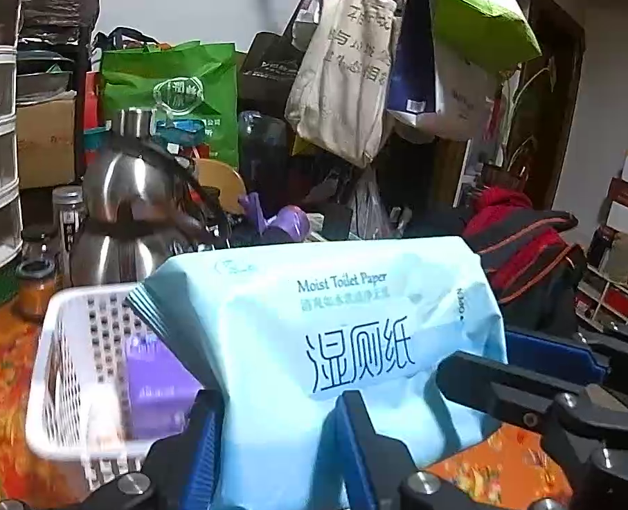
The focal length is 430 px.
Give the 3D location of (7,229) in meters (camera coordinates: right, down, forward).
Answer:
(-0.442, -0.047, 0.503)

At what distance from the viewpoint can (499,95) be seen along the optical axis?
2160 millimetres

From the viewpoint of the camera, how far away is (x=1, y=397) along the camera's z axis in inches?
13.85

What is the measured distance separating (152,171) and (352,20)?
0.62 meters

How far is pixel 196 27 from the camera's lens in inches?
49.17

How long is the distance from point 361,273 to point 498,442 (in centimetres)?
40.5

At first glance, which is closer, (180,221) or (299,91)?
(180,221)

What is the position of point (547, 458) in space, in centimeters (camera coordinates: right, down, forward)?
(28.0, 22.8, 40.2)

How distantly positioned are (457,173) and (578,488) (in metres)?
2.30

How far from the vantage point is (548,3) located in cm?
209.4

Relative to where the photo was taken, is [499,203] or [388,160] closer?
[499,203]

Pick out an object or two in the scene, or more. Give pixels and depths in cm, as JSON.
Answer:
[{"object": "steel kettle", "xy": [130, 221], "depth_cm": 43.9}, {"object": "purple pack", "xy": [158, 380], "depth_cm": 33.0}, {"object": "white perforated basket", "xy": [82, 380], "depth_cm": 36.9}]

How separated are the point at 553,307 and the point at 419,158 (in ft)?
1.77

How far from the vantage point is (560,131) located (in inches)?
106.60

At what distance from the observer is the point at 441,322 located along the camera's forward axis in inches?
5.93

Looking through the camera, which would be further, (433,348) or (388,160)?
(388,160)

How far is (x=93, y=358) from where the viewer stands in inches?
15.03

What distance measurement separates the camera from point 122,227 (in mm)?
437
